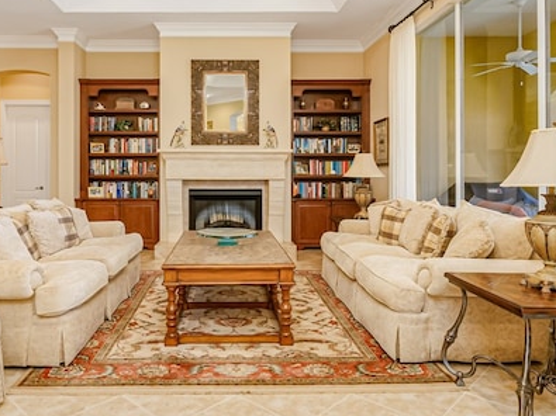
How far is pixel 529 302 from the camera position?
2.11 m

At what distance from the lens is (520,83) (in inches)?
144

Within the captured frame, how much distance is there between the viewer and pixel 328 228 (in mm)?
6619

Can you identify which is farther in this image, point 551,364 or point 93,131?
point 93,131

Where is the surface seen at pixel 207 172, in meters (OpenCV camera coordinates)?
(-0.98, -0.50, 5.93)

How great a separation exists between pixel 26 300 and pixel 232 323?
4.81 ft

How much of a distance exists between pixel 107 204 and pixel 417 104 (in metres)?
4.34

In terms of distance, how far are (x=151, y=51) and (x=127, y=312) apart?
4366mm

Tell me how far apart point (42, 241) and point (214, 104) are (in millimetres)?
3248

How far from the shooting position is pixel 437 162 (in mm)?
5105

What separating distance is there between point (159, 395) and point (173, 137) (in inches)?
164

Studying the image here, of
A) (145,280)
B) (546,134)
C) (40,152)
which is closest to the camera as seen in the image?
(546,134)

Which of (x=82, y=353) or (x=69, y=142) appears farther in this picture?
(x=69, y=142)

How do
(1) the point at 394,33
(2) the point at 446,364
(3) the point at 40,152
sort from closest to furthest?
(2) the point at 446,364 < (1) the point at 394,33 < (3) the point at 40,152

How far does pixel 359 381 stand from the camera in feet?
8.50

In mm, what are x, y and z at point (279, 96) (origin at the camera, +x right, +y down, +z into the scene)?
(4, -1564, 6044)

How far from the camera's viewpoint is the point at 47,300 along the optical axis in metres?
2.51

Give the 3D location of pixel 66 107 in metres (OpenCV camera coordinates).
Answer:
(-3.00, -1.42, 5.84)

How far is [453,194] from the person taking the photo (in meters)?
4.77

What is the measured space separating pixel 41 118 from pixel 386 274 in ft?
21.7

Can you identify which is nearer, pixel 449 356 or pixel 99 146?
pixel 449 356

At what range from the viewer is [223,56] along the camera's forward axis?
588 cm

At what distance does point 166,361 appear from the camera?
2.71 metres
